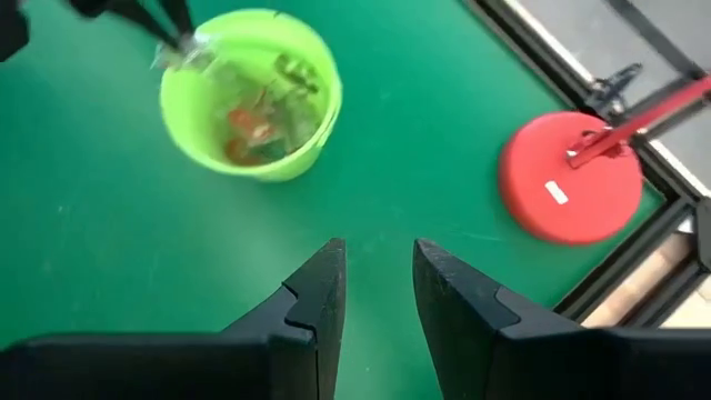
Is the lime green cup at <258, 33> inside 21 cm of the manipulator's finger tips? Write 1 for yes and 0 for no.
0
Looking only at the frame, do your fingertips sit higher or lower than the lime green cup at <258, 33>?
lower
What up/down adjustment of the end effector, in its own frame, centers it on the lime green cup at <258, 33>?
up 8.1 cm
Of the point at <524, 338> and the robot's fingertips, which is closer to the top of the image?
the robot's fingertips
